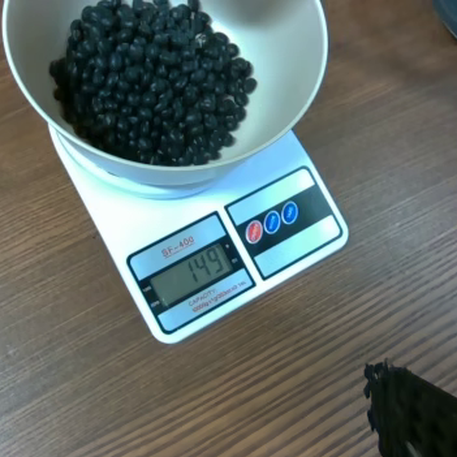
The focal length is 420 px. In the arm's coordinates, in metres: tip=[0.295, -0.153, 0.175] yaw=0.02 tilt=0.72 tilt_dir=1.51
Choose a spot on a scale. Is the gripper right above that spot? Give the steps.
Scale: pixel (210, 241)
Spot straight below the gripper: (161, 361)
Error right in the image ≈ 0.030 m
Error up in the image ≈ 0.075 m
Image right, in the arm's axes = (cos(yaw), sin(yaw)) = (cos(0.02), sin(0.02)) = (1.000, 0.020)
Image up, in the arm's axes = (-sin(yaw), cos(yaw)) = (-0.020, 1.000)
Move = error right · image right + error up · image up = 0.030 · (1.000, 0.020) + 0.075 · (-0.020, 1.000) = (0.028, 0.076) m
New position = tip + move = (0.295, -0.153) + (0.028, 0.076) = (0.323, -0.077) m
Length of the move = √(0.028² + 0.076²) = 0.081 m
Lined up (within 0.02 m)? 0.081 ≥ 0.02, so no
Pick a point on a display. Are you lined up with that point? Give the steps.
Display: pixel (206, 266)
Spot straight below the gripper: (161, 361)
Error right in the image ≈ 0.027 m
Error up in the image ≈ 0.059 m
Image right, in the arm's axes = (cos(yaw), sin(yaw)) = (cos(0.02), sin(0.02)) = (1.000, 0.020)
Image up, in the arm's axes = (-sin(yaw), cos(yaw)) = (-0.020, 1.000)
Move = error right · image right + error up · image up = 0.027 · (1.000, 0.020) + 0.059 · (-0.020, 1.000) = (0.026, 0.060) m
New position = tip + move = (0.295, -0.153) + (0.026, 0.060) = (0.321, -0.093) m
Length of the move = √(0.026² + 0.060²) = 0.065 m
Lined up (within 0.02 m)? 0.065 ≥ 0.02, so no
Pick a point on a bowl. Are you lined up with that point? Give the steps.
Bowl: pixel (276, 27)
Spot straight below the gripper: (161, 361)
Error right in the image ≈ 0.066 m
Error up in the image ≈ 0.201 m
Image right, in the arm's axes = (cos(yaw), sin(yaw)) = (cos(0.02), sin(0.02)) = (1.000, 0.020)
Image up, in the arm's axes = (-sin(yaw), cos(yaw)) = (-0.020, 1.000)
Move = error right · image right + error up · image up = 0.066 · (1.000, 0.020) + 0.201 · (-0.020, 1.000) = (0.062, 0.202) m
New position = tip + move = (0.295, -0.153) + (0.062, 0.202) = (0.357, 0.049) m
Length of the move = √(0.062² + 0.202²) = 0.211 m
Lined up (within 0.02 m)? 0.211 ≥ 0.02, so no
